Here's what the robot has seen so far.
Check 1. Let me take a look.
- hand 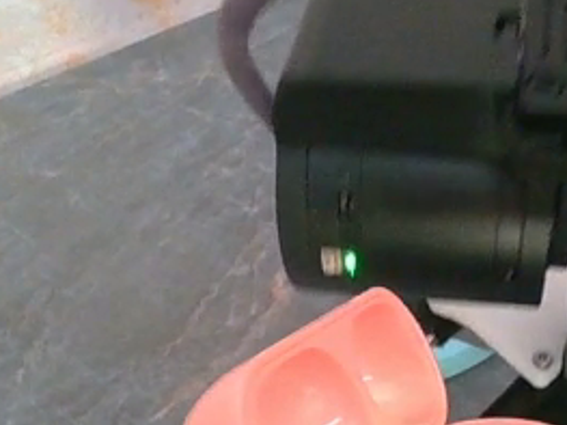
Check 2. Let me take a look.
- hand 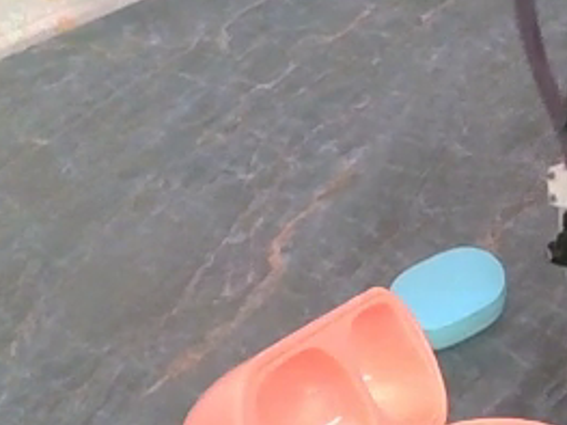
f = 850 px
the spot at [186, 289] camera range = 465 millimeters
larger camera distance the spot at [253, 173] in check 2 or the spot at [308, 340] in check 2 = the spot at [253, 173] in check 2
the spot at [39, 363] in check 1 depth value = 472 millimeters
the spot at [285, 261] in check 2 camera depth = 464 millimeters
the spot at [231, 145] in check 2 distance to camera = 536 millimeters
